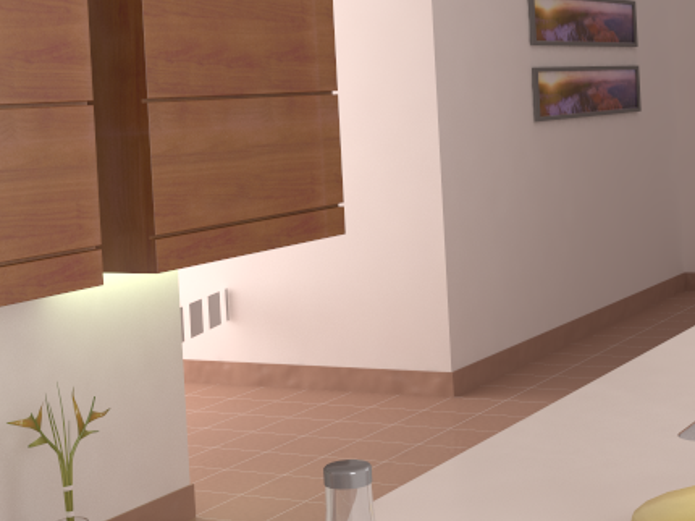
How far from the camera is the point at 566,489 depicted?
1469 millimetres

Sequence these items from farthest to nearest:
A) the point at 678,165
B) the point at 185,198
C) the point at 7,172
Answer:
the point at 678,165 → the point at 185,198 → the point at 7,172

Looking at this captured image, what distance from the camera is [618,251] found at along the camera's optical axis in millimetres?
7399

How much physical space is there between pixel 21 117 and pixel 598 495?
6.82 ft

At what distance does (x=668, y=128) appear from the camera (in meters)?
8.10

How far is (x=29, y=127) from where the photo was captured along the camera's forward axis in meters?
3.22

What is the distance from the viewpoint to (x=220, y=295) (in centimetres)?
633

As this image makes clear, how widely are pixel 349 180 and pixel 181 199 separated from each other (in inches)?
89.9

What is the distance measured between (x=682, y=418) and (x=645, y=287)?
6.14 m

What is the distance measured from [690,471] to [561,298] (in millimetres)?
5293

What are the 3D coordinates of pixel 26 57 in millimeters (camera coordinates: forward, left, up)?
(3202, 713, 452)

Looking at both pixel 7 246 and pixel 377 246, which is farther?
pixel 377 246

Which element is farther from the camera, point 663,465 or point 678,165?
point 678,165

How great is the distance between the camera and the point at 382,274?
232 inches

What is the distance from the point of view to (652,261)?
7.85 m

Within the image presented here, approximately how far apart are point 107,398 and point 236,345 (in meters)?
2.30

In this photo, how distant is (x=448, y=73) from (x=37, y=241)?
9.26 ft

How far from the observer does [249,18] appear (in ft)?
12.9

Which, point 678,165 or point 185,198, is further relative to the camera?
point 678,165

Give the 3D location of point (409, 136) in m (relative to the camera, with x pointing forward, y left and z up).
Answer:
(5.75, -0.25, 0.50)

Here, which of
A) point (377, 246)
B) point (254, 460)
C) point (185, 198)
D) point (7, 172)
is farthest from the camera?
point (377, 246)

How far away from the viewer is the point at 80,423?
368cm

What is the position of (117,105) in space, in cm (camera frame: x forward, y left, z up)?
(362, 58, 39)
